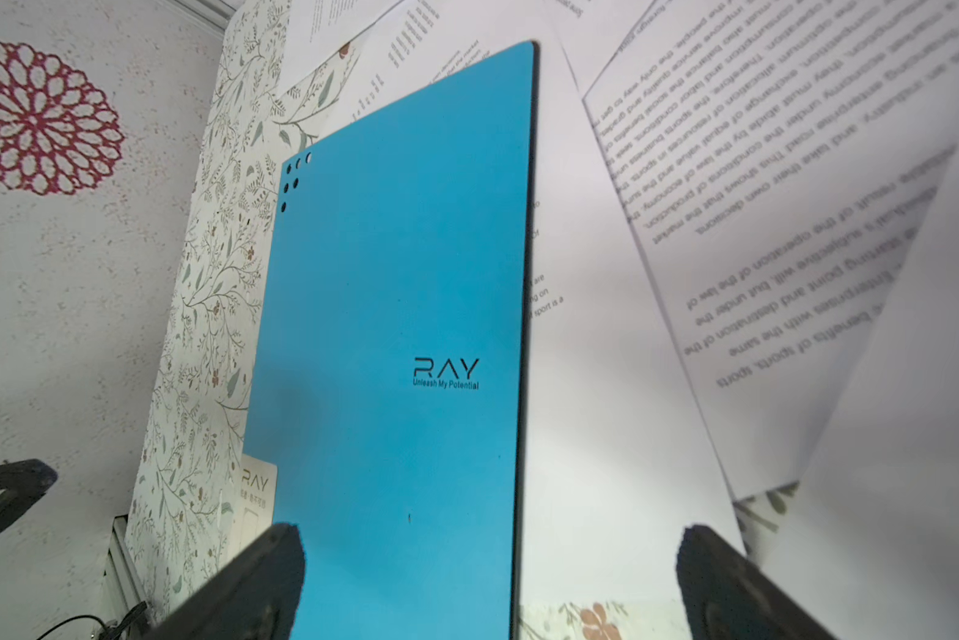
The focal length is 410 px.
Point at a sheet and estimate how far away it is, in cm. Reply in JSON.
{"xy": [783, 104], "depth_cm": 12.9}
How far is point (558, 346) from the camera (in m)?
0.169
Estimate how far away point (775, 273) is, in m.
0.124
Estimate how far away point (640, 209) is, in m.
0.154
